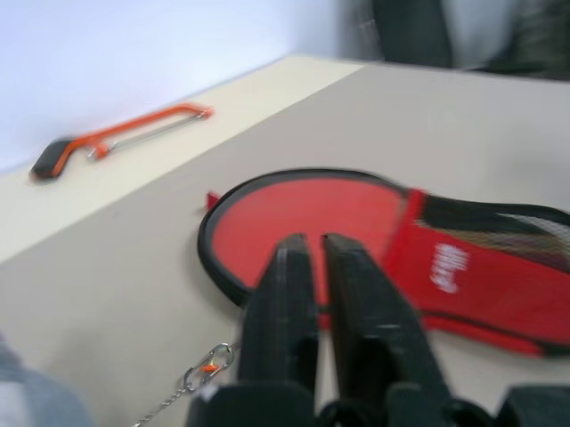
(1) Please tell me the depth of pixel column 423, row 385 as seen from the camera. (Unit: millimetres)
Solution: Depth: 60 mm.
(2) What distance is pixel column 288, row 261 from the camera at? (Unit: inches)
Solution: That's 3.0 in.
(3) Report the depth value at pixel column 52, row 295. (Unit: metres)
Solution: Depth: 0.263 m.
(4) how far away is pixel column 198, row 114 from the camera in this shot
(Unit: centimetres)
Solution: Close to 51.4 cm.
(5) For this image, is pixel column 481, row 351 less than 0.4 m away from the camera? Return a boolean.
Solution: True
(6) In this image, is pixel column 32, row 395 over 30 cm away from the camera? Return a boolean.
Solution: False
